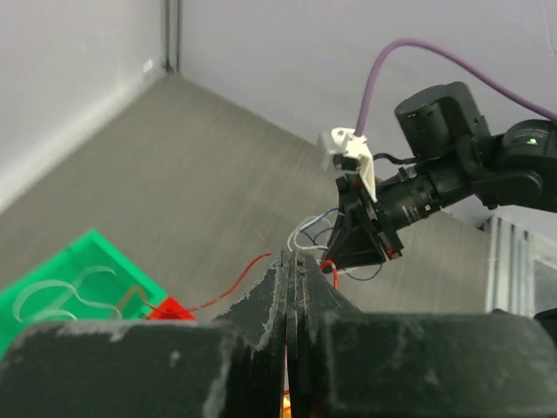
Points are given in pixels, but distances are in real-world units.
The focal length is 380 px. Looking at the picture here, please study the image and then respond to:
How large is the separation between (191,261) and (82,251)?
144 mm

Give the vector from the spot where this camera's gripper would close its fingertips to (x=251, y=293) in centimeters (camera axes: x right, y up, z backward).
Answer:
(-1.3, -0.3, 5.2)

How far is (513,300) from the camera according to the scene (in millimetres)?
627

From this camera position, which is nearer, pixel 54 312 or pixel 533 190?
pixel 533 190

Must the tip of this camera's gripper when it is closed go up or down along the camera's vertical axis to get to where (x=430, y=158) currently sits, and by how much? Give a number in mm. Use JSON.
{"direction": "up", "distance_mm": 70}

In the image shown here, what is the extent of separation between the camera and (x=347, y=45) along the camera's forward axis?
0.618 m

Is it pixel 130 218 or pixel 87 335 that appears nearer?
pixel 87 335

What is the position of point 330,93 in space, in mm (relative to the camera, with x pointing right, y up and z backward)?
(97, 214, -693)

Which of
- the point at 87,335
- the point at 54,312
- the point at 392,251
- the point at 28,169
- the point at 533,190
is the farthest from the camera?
the point at 28,169

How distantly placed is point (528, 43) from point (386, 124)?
24.7cm

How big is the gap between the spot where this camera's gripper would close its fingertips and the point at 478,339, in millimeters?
118

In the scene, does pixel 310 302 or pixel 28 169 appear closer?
pixel 310 302

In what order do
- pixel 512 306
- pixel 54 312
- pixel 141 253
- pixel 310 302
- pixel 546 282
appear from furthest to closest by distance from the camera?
pixel 546 282 > pixel 512 306 > pixel 141 253 > pixel 54 312 > pixel 310 302

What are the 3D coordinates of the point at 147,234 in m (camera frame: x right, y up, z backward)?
(-0.187, -0.037, -0.549)

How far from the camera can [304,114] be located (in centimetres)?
75.0

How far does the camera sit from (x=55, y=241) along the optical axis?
20.23 inches

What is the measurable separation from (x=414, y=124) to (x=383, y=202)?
8.5 centimetres

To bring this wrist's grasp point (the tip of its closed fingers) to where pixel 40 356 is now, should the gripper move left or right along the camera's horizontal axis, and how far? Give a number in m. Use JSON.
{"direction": "left", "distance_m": 0.026}

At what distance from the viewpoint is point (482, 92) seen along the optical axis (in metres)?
0.578

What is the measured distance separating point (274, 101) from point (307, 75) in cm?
9.8

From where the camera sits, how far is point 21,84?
506 mm

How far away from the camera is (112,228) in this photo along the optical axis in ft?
1.778

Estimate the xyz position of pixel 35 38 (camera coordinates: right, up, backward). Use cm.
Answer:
(-30.7, 21.6, -49.1)

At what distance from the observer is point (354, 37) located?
0.604 meters

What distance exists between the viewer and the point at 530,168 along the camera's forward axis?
31.2 centimetres

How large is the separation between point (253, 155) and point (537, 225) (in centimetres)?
57.4

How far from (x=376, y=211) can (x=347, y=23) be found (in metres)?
0.365
